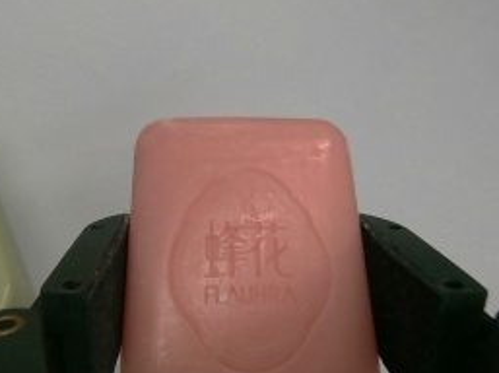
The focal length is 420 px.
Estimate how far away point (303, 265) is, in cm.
7.7
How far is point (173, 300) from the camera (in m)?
0.07
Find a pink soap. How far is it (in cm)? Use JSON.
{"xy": [251, 362], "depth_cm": 7.2}
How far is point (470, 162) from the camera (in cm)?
24.4
